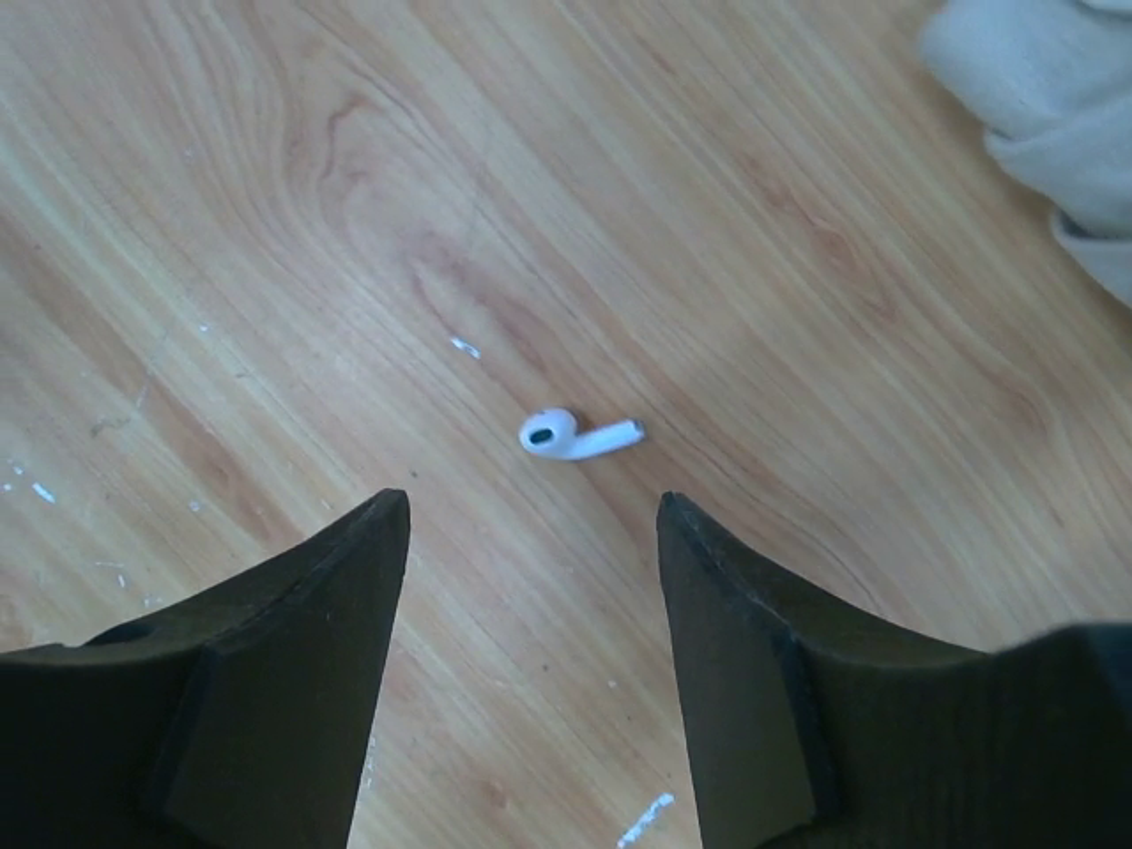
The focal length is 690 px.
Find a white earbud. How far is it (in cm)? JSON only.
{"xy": [549, 434], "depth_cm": 18.9}
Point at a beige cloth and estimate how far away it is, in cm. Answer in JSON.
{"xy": [1039, 66], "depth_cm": 13.0}
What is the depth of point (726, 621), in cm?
9.5
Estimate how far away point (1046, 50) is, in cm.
12.9
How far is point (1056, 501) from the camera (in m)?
0.18
